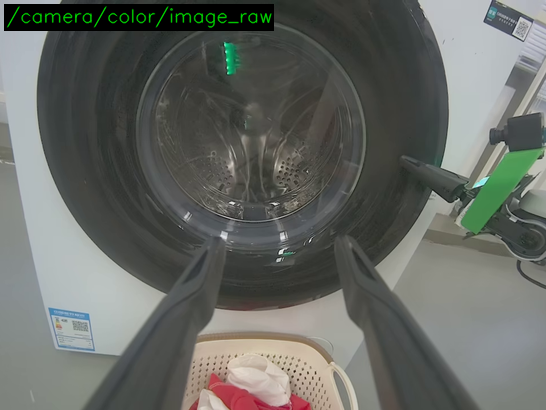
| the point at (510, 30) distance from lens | 30.3 cm |
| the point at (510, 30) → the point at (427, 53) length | 11.0 cm |
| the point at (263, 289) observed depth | 43.2 cm |
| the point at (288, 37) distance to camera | 33.0 cm |
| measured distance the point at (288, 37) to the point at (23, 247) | 77.3 cm |
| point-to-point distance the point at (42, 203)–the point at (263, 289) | 34.0 cm |
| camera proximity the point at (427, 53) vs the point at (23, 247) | the point at (427, 53) |
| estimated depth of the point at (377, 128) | 36.6 cm |
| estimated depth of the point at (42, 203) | 38.3 cm |
